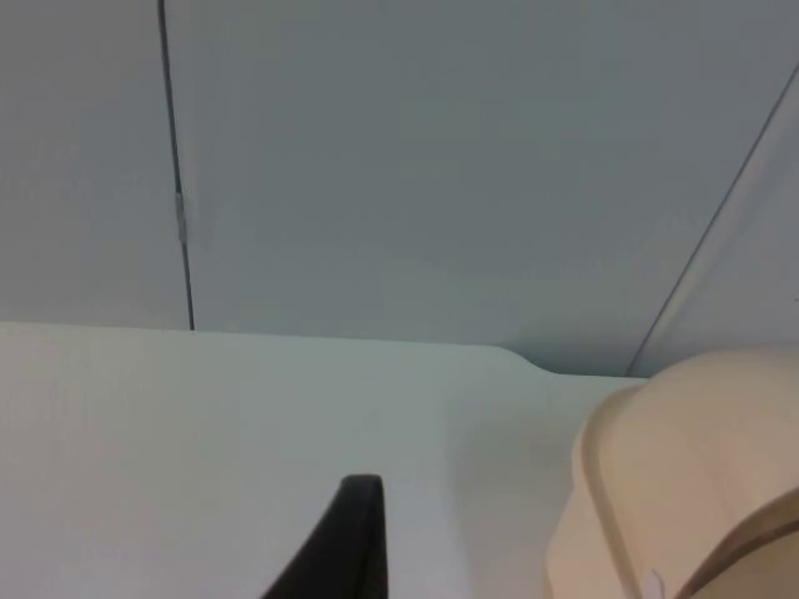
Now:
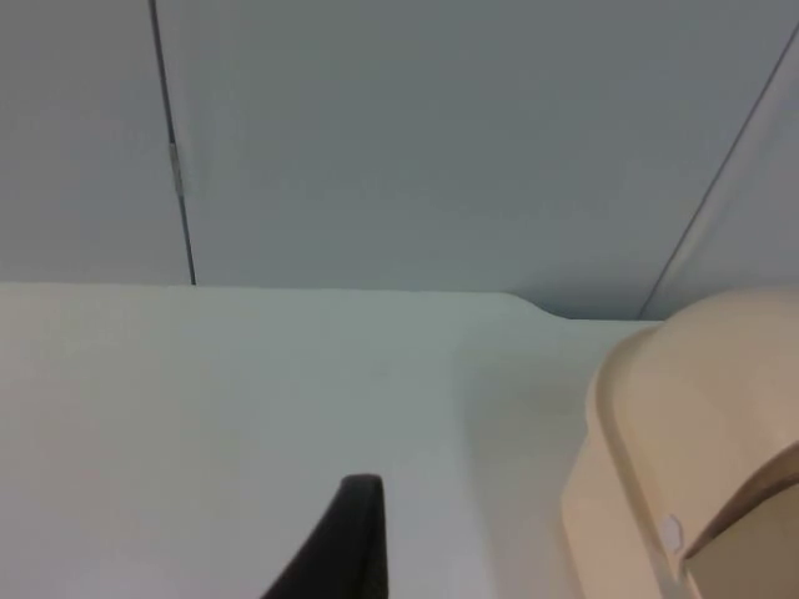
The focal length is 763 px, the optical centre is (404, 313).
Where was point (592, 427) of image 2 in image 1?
[577, 481]
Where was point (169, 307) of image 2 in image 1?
[165, 350]
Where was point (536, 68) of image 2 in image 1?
[529, 133]
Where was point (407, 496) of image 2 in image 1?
[394, 545]
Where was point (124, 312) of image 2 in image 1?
[121, 354]
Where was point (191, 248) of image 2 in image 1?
[191, 294]
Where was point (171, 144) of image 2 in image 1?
[177, 193]
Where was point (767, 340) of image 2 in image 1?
[745, 401]
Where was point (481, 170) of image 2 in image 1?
[475, 227]
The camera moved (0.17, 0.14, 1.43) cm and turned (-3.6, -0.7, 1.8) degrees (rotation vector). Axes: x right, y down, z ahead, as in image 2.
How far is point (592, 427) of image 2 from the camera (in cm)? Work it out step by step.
Match in image 1: (577, 481)
Lens distortion: small
Corrected for the turn = (577, 481) rotated by (3.6, 0.7, -1.8) degrees = (589, 426)
Disparity in x = 589 − 592 = -3 px, too small to triangulate
Depth by eye ≈ 43.4 cm
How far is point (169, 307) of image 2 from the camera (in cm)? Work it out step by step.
Match in image 1: (165, 350)
Lens distortion: small
Corrected for the turn = (165, 350) rotated by (3.6, 0.7, -1.8) degrees = (176, 309)
Disparity in x = 176 − 169 = 7 px, too small to triangulate
Depth by eye ≈ 62.2 cm
